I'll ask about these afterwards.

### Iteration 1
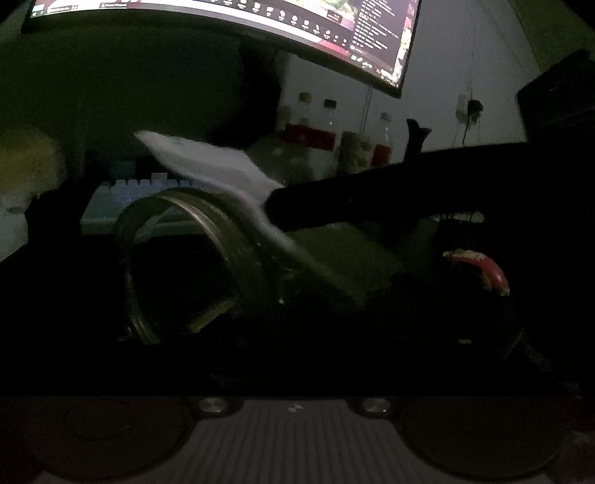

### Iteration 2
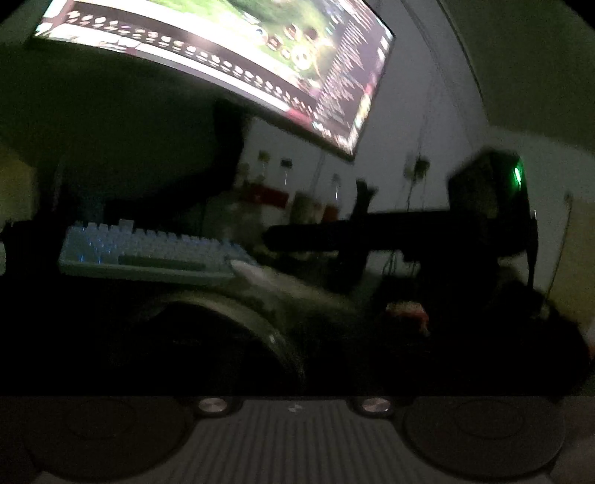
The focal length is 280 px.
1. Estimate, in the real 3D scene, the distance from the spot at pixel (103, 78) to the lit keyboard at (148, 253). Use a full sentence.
A string stretched from the spot at pixel (103, 78) to the lit keyboard at (148, 253) would measure 383 millimetres.
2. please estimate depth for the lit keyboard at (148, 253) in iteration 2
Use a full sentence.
Relative to the camera, the lit keyboard at (148, 253) in iteration 2 sits at a depth of 337 millimetres.
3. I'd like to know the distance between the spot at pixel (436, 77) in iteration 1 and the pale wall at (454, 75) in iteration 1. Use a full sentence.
Between the spot at pixel (436, 77) in iteration 1 and the pale wall at (454, 75) in iteration 1, the distance is 137 millimetres.
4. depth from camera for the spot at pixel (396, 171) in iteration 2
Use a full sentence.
The camera's distance to the spot at pixel (396, 171) in iteration 2 comes out to 1023 millimetres.
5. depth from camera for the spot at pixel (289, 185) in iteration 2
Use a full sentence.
As far as I can tell, the spot at pixel (289, 185) in iteration 2 is 728 millimetres from the camera.
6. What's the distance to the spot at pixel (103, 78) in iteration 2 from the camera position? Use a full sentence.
The spot at pixel (103, 78) in iteration 2 appears at a camera distance of 349 millimetres.
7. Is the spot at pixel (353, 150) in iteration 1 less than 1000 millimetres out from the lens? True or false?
True.
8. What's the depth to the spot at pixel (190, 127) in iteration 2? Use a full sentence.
Seen from the camera, the spot at pixel (190, 127) in iteration 2 lies at a depth of 510 millimetres.
